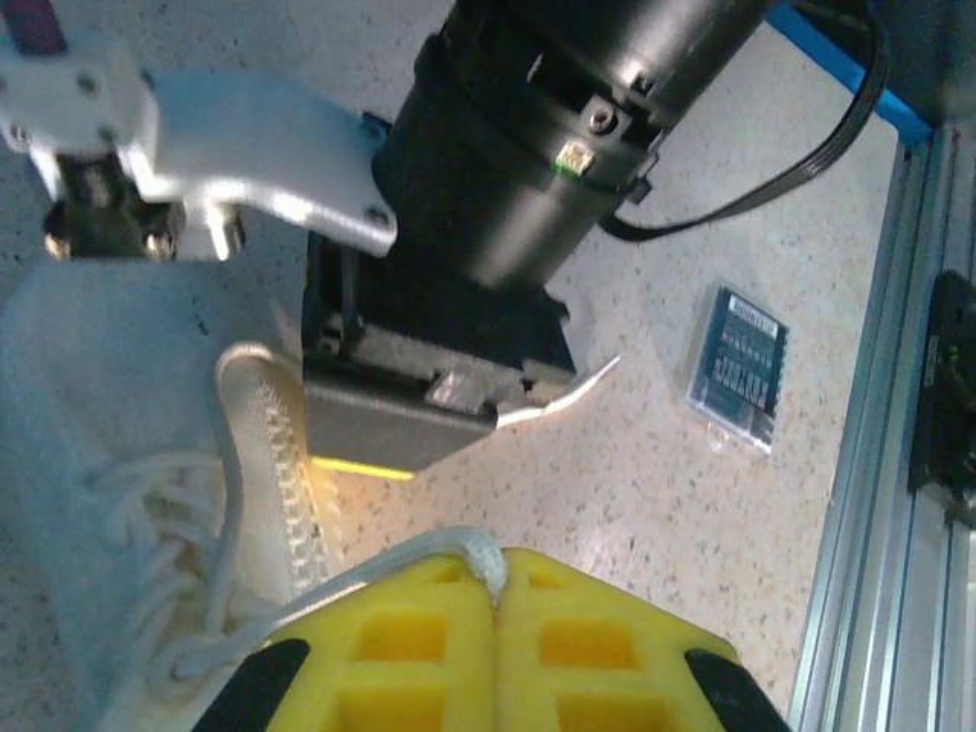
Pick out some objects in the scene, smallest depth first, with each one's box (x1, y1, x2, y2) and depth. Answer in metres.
- white shoe: [0, 264, 339, 732]; 0.174 m
- small dark blue packet: [686, 287, 788, 453]; 0.311 m

